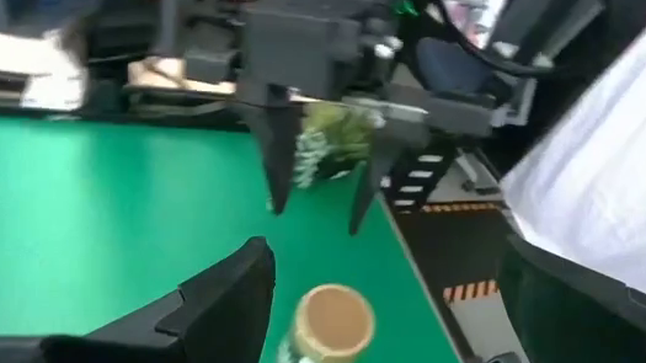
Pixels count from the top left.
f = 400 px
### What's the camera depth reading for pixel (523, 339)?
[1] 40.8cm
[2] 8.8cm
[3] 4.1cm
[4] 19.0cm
2

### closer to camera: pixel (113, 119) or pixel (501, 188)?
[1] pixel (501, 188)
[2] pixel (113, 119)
2

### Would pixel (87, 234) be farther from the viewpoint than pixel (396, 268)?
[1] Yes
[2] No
2

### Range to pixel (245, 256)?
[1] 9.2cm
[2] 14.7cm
1

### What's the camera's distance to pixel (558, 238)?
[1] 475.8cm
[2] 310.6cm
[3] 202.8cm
3

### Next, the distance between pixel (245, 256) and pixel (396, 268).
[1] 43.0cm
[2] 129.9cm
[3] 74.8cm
1

